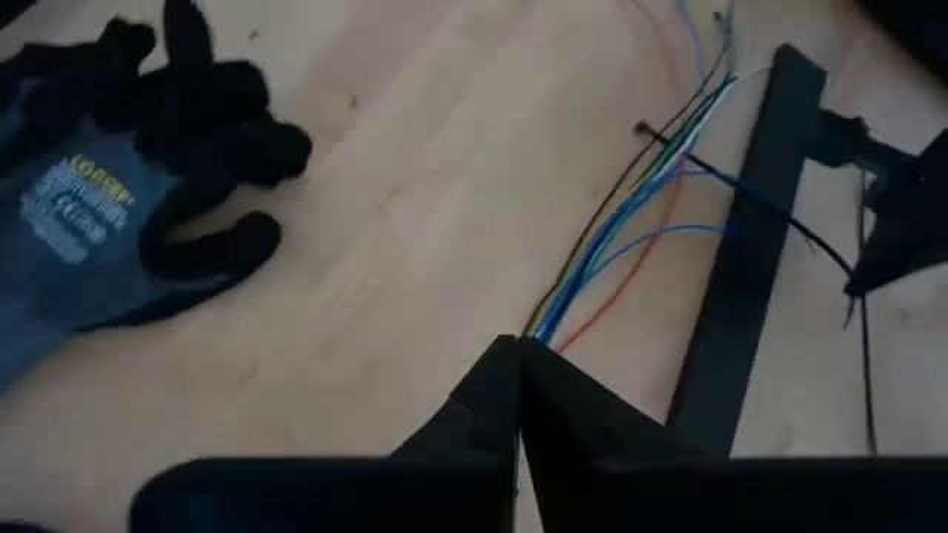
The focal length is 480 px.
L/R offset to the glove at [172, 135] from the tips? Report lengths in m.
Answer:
Left: 0.153 m
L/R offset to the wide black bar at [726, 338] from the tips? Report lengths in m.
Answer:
Right: 0.171 m
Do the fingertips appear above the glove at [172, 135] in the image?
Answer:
No
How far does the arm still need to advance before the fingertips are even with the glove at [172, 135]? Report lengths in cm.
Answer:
13.3 cm
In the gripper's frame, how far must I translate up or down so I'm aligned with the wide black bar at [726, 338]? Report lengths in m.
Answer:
Down: 0.110 m
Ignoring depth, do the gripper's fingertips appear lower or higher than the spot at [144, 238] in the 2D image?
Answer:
Lower
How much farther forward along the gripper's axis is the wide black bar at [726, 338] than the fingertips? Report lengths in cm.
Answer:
21.5 cm
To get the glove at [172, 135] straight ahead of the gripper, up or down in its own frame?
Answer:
Up
